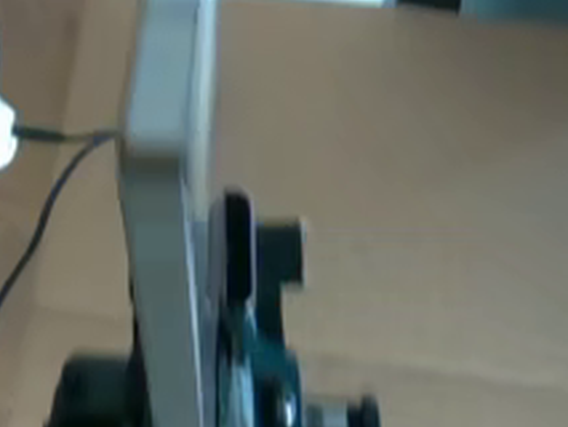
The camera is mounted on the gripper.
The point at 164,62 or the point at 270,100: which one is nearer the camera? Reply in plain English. In the comparison between the point at 164,62 and the point at 270,100, the closer to the camera is the point at 164,62.
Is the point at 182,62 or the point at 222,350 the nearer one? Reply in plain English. Of the two, the point at 182,62 and the point at 222,350, the one nearest the camera is the point at 182,62.
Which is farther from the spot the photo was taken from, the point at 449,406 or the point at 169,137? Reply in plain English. Measured from the camera, the farther of the point at 449,406 and the point at 169,137 is the point at 449,406.
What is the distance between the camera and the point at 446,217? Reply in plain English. The camera is separated from the point at 446,217 by 97.6 cm.
